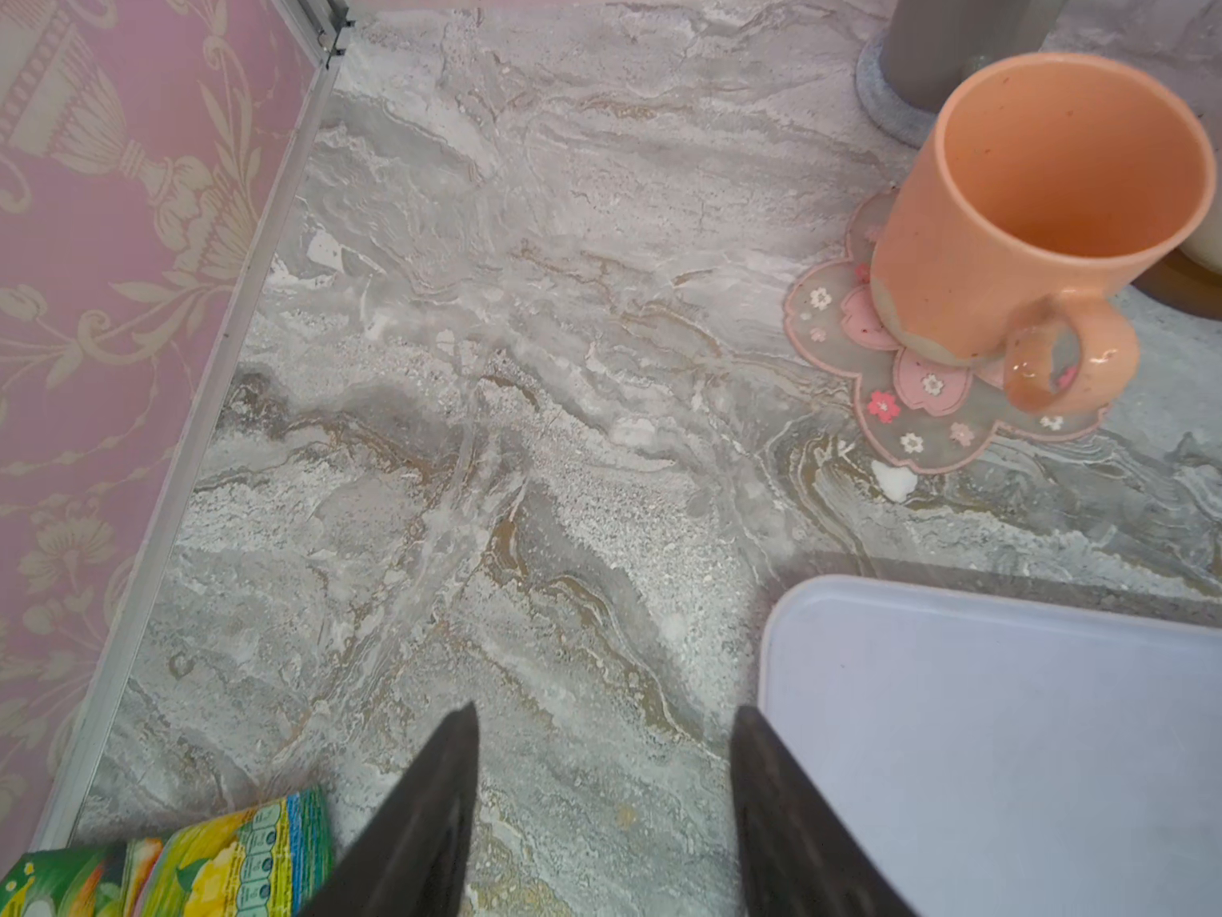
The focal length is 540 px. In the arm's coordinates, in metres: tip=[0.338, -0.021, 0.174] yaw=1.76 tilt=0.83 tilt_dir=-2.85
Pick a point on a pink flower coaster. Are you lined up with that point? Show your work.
Pink flower coaster: pixel (914, 406)
Going straight down, the gripper lands at: (639, 680)
Offset right in the picture ≈ 0.141 m
Offset up in the picture ≈ 0.118 m
Picture right, in the arm's axes = (cos(yaw), sin(yaw)) = (cos(1.76), sin(1.76)) = (-0.188, 0.982)
Picture up, in the arm's axes = (-sin(yaw), cos(yaw)) = (-0.982, -0.188)
Move = offset right × picture right + offset up × picture up = 0.141 × (-0.188, 0.982) + 0.118 × (-0.982, -0.188) = (-0.142, 0.116) m
Goal = tip + move = (0.338, -0.021) + (-0.142, 0.116) = (0.196, 0.095) m
Length of the move = √((-0.142)² + 0.116²) = 0.183 m
Lined up (within 0.02 m)? 0.183 ≥ 0.02, so no
